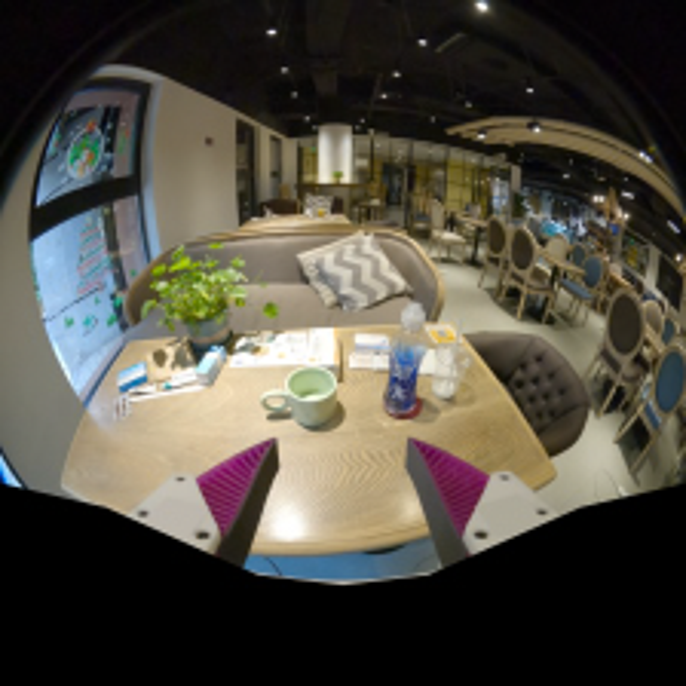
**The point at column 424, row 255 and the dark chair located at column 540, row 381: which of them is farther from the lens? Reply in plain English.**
Seen from the camera, of the point at column 424, row 255 and the dark chair located at column 540, row 381 the further one is the point at column 424, row 255.

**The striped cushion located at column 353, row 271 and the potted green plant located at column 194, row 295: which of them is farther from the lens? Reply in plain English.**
Seen from the camera, of the striped cushion located at column 353, row 271 and the potted green plant located at column 194, row 295 the further one is the striped cushion.

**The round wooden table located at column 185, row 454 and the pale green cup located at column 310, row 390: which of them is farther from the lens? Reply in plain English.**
Seen from the camera, of the round wooden table located at column 185, row 454 and the pale green cup located at column 310, row 390 the further one is the pale green cup.

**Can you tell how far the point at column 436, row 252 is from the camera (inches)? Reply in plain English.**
The distance from the camera to the point at column 436, row 252 is 176.2 inches.

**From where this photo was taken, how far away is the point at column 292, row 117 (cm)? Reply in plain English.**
In camera coordinates, the point at column 292, row 117 has a depth of 375.0 centimetres.

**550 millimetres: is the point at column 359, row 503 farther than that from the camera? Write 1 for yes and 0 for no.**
0

